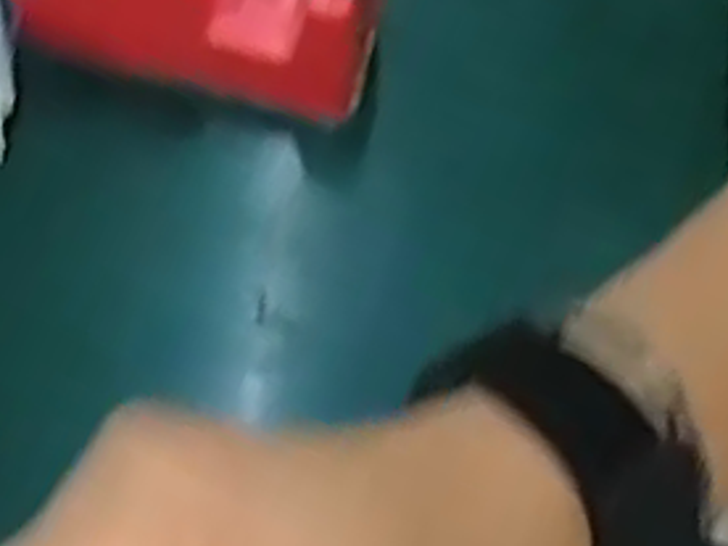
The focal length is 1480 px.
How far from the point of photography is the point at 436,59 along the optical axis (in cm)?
55.7

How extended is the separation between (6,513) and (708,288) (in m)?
0.275

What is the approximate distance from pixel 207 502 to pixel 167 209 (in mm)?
306

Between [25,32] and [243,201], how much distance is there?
10.4cm

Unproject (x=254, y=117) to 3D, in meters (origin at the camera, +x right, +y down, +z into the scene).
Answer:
(-0.041, -0.058, 0.546)

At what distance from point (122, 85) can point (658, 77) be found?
0.204 metres

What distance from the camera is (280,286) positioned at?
0.541 meters

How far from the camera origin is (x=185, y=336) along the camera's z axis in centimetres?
52.8

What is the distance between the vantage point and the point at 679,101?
1.878 ft

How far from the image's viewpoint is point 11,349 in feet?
1.666

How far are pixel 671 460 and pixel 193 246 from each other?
29.2cm

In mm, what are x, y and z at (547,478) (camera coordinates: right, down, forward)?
(32, 36, 266)

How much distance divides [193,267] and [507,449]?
0.284m

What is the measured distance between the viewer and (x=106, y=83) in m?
0.544

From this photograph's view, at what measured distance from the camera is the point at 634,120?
22.29 inches

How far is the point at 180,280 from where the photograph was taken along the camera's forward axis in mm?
532

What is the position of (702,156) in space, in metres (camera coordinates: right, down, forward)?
(0.127, -0.044, 0.567)

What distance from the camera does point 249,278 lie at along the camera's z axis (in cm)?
53.8
